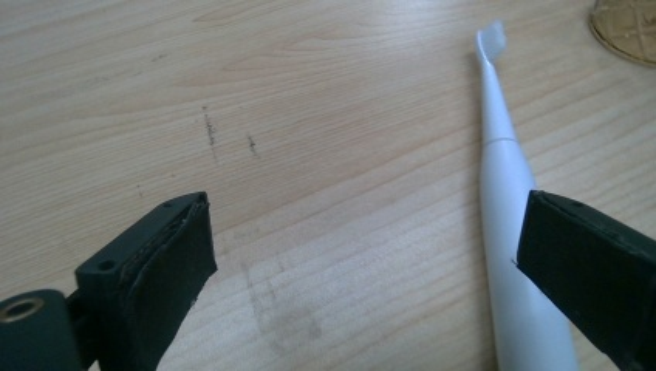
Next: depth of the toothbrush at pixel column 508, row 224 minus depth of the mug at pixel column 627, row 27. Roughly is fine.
-5 centimeters.
